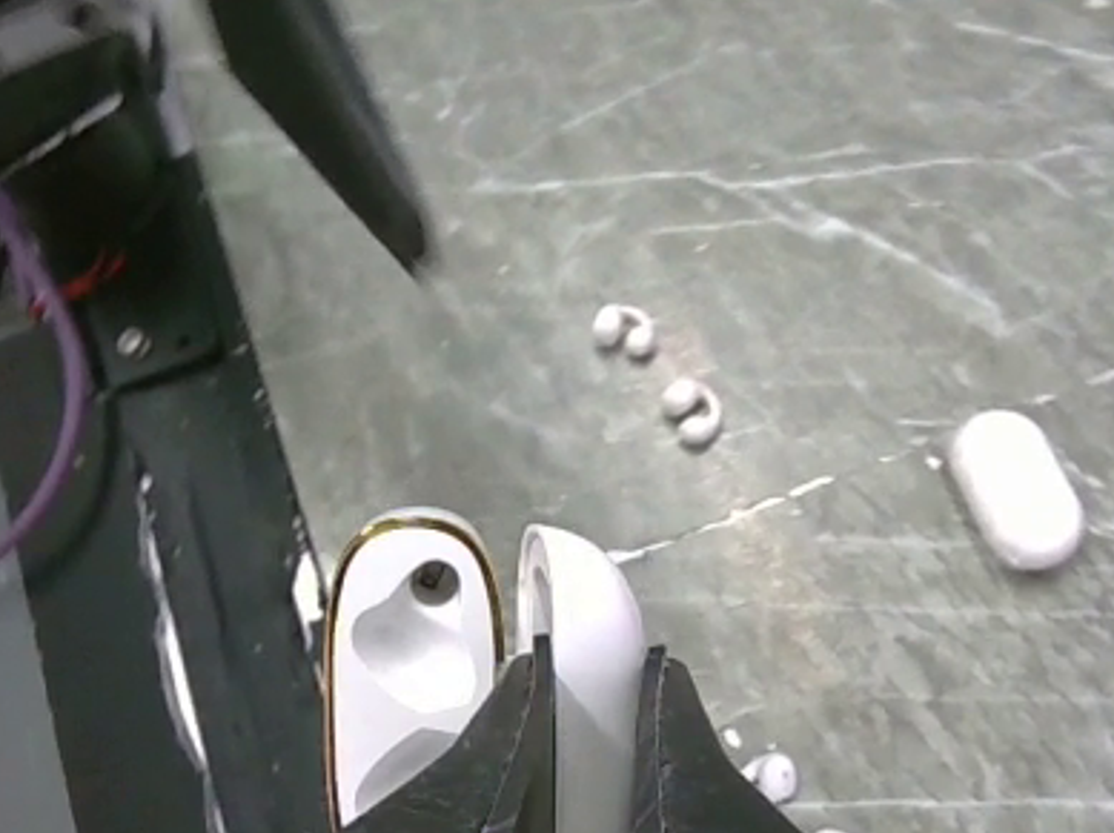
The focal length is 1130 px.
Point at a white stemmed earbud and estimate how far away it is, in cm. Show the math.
Pixel: (691, 407)
Edges: (675, 381), (712, 442)
Apparent size = sqrt((712 - 675)**2 + (442 - 381)**2) = 71 px
Actual size ~ 3.0 cm
Distance = focal length * actual size / apparent size = 1130 * 3.0 / 71 = 47.7 cm
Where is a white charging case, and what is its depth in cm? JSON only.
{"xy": [577, 602], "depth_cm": 13.9}
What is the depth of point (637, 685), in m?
0.14
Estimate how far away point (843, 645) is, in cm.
44.7
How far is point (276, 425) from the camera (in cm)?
49.4
